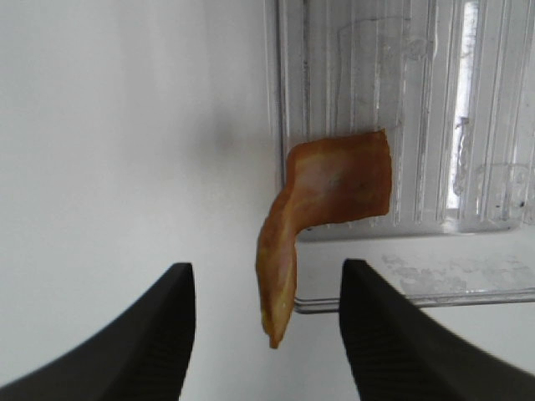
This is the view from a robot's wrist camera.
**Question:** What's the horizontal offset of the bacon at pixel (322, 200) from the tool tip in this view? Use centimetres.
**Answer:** Just about 2.8 cm to the right.

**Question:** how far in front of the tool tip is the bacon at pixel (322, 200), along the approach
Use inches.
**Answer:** Close to 3.1 in.

